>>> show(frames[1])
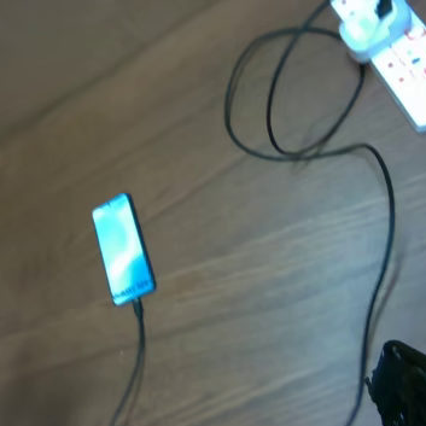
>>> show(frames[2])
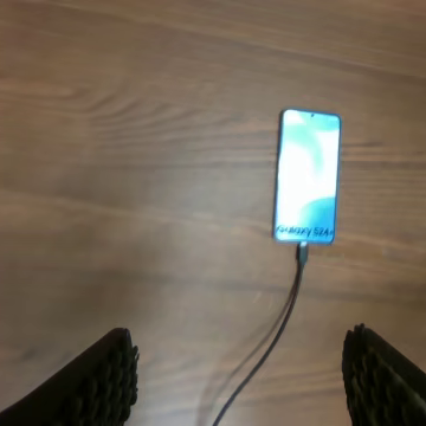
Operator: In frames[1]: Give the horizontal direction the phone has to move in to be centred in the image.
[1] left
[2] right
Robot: 2
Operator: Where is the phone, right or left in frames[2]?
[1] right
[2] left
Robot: 1
